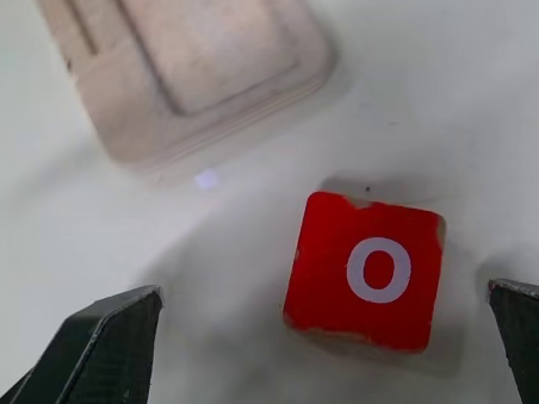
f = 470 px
Can you tell whether the red block @ (364, 281) is broader than 7 centimeters?
No

How far off is the red block @ (364, 281) from whoever took this picture?
10.5 centimeters

